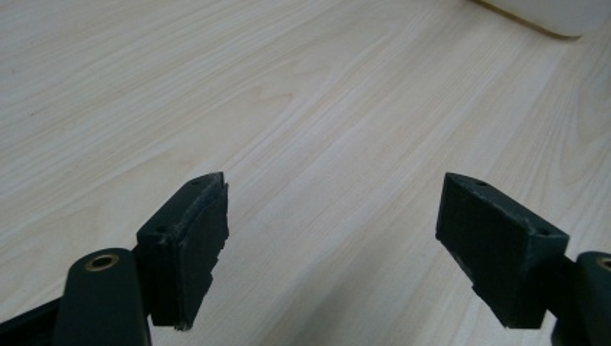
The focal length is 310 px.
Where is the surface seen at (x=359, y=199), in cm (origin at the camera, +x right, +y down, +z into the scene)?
(3.0, 1.5, 17.3)

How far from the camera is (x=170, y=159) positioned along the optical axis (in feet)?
0.60

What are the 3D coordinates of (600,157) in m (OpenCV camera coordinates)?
(0.185, -0.010, 0.195)

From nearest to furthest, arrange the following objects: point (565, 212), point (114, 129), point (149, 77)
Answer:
point (565, 212) < point (114, 129) < point (149, 77)

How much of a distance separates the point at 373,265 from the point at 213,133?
122 mm

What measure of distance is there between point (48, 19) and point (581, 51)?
44.2 centimetres

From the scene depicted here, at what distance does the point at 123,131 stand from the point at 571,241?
26.1 cm

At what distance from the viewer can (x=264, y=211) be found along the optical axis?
16.6cm

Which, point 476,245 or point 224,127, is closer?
point 476,245

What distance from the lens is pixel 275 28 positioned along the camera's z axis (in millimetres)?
261

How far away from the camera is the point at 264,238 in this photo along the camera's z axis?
15.8 centimetres

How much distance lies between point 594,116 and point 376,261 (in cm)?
19.5

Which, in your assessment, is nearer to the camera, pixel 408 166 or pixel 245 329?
pixel 245 329

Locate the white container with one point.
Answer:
(548, 15)

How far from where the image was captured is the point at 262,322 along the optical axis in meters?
0.14

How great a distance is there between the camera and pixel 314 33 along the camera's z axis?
0.848 ft

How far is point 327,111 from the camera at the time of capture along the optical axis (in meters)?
0.21

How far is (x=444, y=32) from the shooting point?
267mm
